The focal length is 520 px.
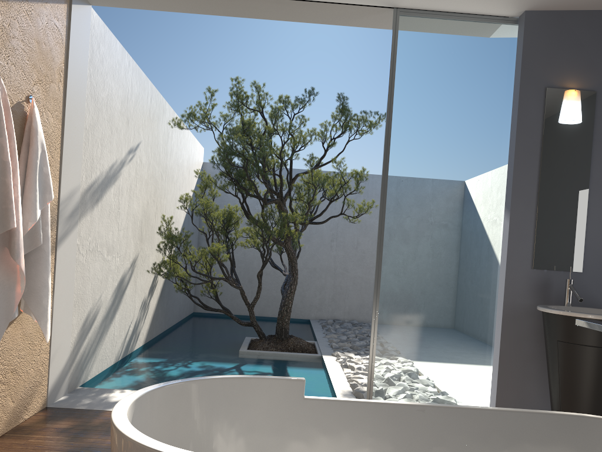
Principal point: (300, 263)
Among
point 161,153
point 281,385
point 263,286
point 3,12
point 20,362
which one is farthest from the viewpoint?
point 263,286

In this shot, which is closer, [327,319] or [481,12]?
[481,12]

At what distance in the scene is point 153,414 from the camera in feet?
5.85

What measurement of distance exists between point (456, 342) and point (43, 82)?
10.8 feet

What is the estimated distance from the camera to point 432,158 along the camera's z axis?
12.3ft

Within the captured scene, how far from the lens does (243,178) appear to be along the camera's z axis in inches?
228

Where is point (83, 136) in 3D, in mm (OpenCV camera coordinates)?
(-1675, -980, 3999)

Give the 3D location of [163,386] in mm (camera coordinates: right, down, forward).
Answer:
(-486, 434, 1832)

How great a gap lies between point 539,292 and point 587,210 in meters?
0.66

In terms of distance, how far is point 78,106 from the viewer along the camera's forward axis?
3.88 metres

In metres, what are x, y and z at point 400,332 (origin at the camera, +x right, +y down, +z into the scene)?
(0.72, 0.50, 3.77)

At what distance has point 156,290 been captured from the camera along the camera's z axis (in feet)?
21.8

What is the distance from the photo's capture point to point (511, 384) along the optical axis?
12.1ft

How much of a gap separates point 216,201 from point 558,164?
679 cm

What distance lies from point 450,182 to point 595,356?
148cm

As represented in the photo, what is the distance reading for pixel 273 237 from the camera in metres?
6.63

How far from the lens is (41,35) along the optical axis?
327 centimetres

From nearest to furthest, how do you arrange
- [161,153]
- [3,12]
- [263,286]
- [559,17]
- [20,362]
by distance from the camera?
[3,12] < [20,362] < [559,17] < [161,153] < [263,286]

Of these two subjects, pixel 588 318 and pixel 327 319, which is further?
pixel 327 319

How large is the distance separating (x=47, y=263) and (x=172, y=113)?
4.18 meters

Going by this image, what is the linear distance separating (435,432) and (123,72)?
4294 mm

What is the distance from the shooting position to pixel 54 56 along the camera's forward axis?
347 centimetres

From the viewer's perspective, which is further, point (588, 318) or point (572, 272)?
point (572, 272)
